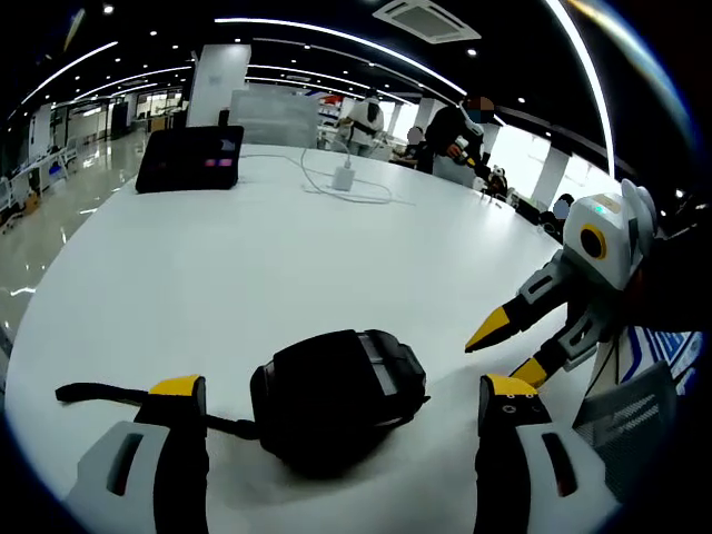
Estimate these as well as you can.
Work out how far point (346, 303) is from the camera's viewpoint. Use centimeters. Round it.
~24 cm
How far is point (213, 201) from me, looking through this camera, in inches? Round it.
~14 in
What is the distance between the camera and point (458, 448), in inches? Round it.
~5 in
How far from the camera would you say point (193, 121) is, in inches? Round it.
~111 in
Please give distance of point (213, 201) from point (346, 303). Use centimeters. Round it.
~30 cm
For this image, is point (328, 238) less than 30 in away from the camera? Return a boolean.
true
